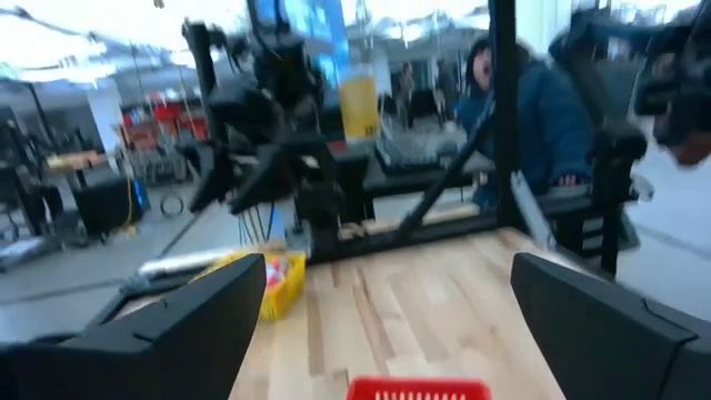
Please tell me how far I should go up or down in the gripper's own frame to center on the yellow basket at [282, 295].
24.6 centimetres down
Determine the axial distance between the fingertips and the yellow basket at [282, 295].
about 34.6 centimetres
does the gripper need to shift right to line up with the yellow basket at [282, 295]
no
